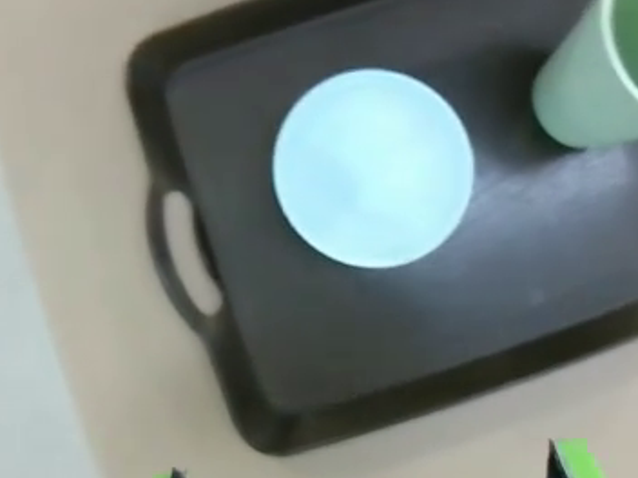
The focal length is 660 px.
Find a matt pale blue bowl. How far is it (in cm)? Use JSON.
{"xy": [372, 149], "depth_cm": 41.6}
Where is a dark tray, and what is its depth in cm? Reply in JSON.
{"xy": [582, 248], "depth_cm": 44.7}
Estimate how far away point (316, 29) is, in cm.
43.0
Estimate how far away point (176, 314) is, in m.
0.42
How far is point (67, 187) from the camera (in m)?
0.42
